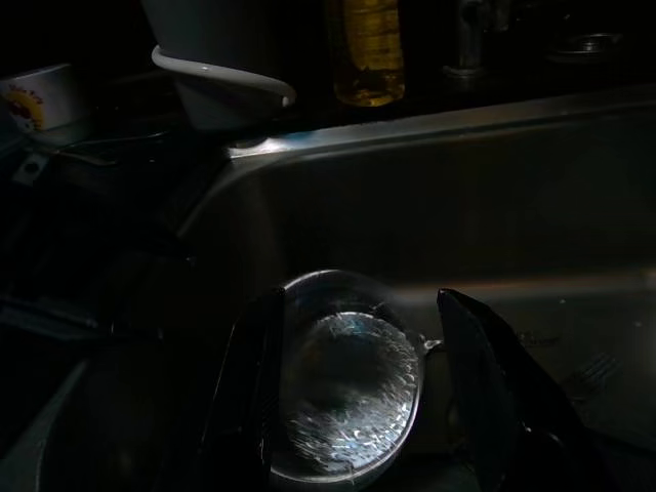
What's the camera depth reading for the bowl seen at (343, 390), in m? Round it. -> 0.33 m
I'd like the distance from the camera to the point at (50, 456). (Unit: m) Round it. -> 0.17 m
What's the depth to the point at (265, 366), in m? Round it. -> 0.08 m
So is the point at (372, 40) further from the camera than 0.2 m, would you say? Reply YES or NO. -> YES
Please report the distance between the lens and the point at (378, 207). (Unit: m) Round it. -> 0.40 m
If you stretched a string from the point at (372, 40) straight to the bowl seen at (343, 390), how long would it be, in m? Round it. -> 0.30 m
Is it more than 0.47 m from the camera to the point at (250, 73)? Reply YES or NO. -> NO
